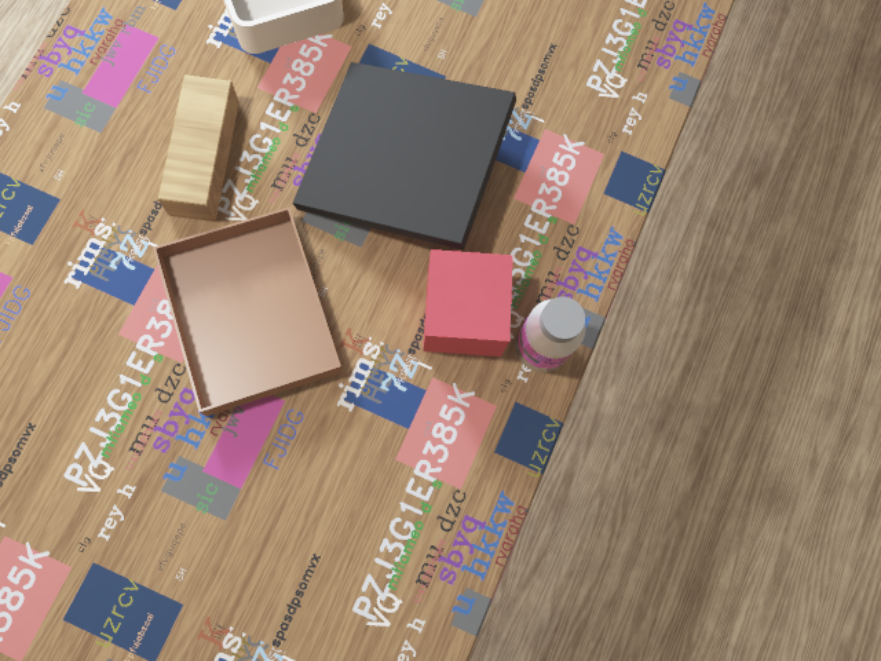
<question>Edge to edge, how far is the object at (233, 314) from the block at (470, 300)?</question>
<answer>6 cm</answer>
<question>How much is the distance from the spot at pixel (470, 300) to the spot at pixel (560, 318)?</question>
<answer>7 cm</answer>
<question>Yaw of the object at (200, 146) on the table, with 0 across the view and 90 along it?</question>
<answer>83 degrees</answer>
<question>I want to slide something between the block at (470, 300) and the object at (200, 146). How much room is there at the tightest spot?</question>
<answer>17 cm</answer>
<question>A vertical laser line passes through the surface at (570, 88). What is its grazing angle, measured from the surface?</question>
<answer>90 degrees</answer>
